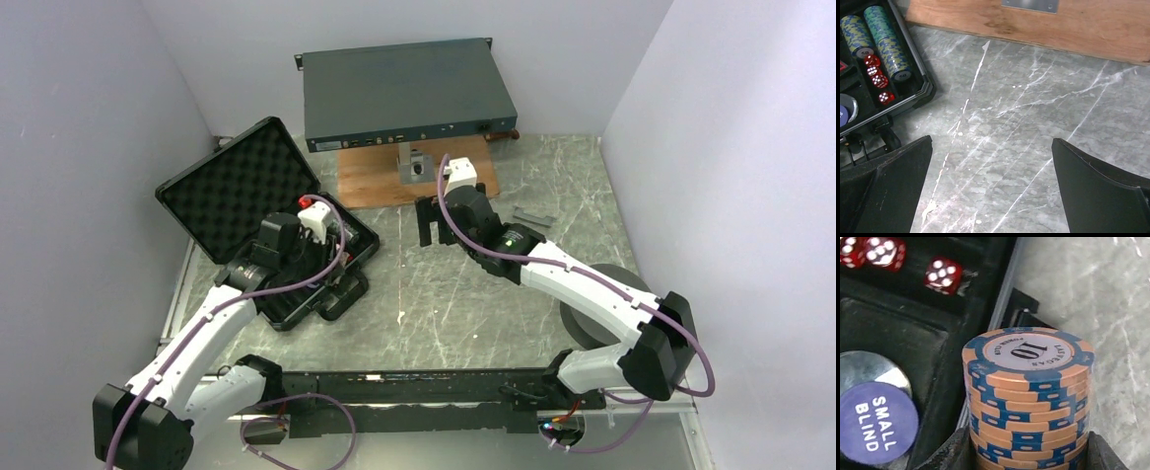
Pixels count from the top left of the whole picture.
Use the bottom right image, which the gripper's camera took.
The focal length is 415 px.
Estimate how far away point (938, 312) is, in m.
0.236
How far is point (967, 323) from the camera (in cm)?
22.4
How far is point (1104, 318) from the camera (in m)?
0.286
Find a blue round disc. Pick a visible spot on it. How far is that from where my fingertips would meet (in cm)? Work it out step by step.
Where the fingertips would meet: pixel (1035, 440), depth ≈ 14.9 cm
Blue round disc: pixel (874, 423), depth ≈ 23.5 cm
Forward = object depth - fingertip depth = 23.5 - 14.9 = 8.6 cm
Right of the fingertips ≈ -9.5 cm
Down from the fingertips ≈ 0.0 cm
Distance = sqrt(forward^2 + right^2 + down^2) = sqrt(8.6^2 + (-9.5)^2 + 0.0^2) = 12.8 cm
